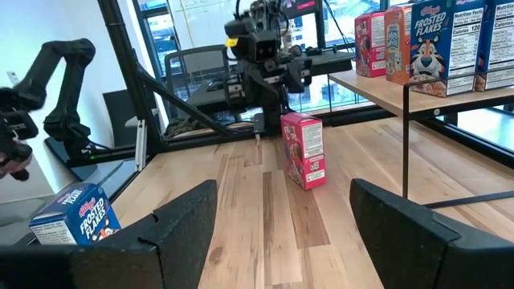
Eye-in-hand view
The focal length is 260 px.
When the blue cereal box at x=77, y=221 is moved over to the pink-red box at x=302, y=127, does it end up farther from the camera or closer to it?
farther
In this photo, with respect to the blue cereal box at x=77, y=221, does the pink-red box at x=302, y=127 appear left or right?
right
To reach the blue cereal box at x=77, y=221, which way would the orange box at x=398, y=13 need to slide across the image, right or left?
left
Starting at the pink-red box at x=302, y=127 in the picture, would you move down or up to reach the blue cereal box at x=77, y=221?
down
